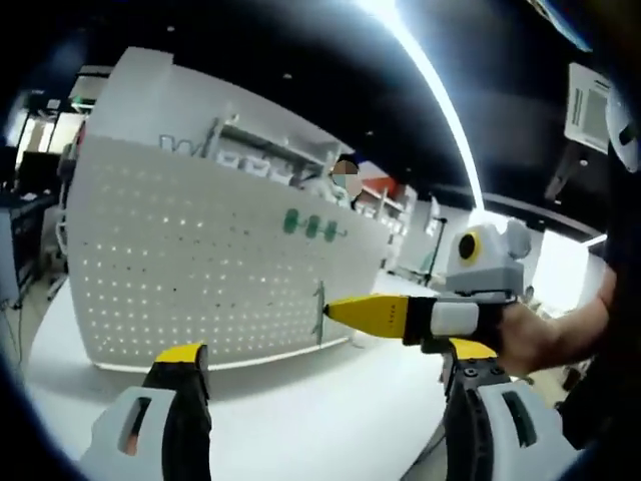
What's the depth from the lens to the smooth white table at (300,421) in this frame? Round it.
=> 28 cm
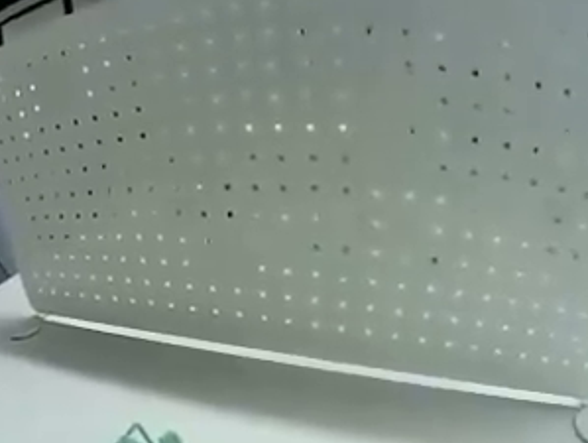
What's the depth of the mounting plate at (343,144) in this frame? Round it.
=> 33 cm
